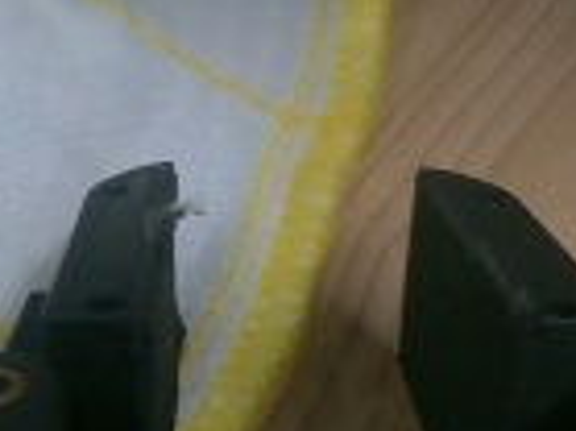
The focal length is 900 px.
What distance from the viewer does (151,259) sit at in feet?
0.266

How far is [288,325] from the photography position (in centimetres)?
11.3

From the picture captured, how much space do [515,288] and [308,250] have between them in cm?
4.6

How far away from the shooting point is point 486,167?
129mm

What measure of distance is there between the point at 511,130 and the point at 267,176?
0.037 meters

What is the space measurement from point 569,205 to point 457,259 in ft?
0.158

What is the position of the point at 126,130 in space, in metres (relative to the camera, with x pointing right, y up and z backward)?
(-0.022, 0.011, -0.118)

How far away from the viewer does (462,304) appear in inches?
3.26

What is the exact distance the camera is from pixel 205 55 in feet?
0.422

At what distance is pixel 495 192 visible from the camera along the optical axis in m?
0.093

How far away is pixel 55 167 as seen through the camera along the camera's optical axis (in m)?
0.109

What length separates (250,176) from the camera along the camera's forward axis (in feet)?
0.399

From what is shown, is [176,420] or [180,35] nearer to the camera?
[176,420]

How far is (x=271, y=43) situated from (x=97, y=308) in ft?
0.226

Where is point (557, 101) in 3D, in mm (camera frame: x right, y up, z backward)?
(39, 17, -136)

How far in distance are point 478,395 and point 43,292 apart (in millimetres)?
45

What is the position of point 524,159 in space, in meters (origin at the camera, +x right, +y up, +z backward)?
(0.033, 0.008, -0.130)

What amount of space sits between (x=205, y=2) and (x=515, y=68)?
48 millimetres

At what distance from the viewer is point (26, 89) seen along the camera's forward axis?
4.45 inches
